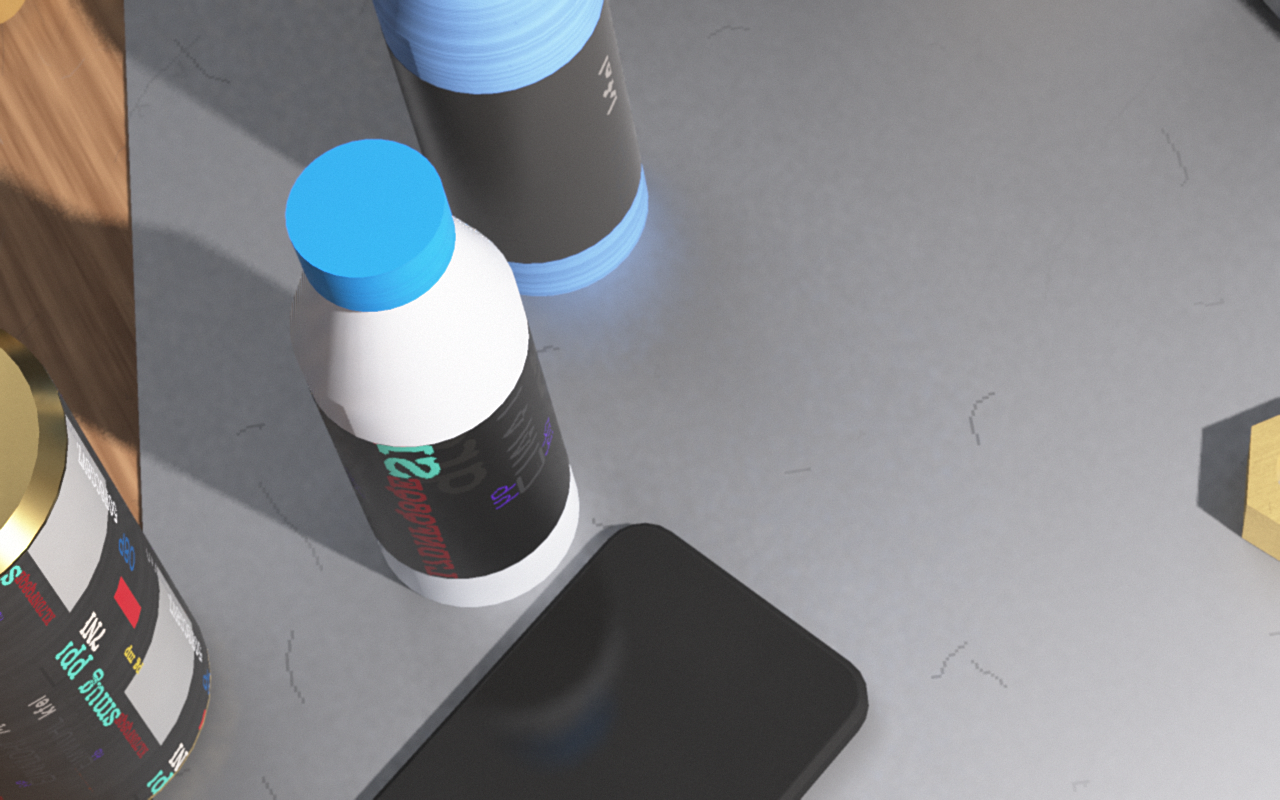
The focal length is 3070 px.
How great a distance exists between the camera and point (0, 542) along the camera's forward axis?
0.558 metres

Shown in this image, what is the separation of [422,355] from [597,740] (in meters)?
0.107

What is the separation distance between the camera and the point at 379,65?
2.444 ft

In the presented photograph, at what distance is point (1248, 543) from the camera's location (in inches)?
26.02

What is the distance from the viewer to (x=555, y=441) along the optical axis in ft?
2.128

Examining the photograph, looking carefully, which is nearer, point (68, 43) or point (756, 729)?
point (756, 729)

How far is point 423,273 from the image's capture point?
56.9 cm

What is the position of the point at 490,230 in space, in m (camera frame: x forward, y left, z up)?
(0.686, 0.033, 0.038)

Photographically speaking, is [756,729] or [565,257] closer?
[756,729]

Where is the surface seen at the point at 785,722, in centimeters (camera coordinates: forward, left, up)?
(64.5, -3.1, -6.8)

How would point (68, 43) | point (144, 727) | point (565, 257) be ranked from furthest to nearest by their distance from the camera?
point (68, 43), point (565, 257), point (144, 727)

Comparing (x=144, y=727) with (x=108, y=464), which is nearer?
(x=144, y=727)

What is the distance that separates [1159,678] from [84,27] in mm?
312

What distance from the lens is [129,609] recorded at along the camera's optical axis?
610 millimetres

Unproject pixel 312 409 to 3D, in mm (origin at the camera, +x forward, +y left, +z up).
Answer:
(702, 75, -2)

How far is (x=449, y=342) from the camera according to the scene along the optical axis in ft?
1.924

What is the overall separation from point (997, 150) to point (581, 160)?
107mm

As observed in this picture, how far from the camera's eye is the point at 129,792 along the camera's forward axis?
649 millimetres

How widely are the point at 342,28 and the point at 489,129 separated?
0.385 feet

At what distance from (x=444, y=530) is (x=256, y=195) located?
12.9 centimetres

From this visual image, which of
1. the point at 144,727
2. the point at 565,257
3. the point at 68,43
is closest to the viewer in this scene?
the point at 144,727

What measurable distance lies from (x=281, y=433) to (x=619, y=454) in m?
0.078

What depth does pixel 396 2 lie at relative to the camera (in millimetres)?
623
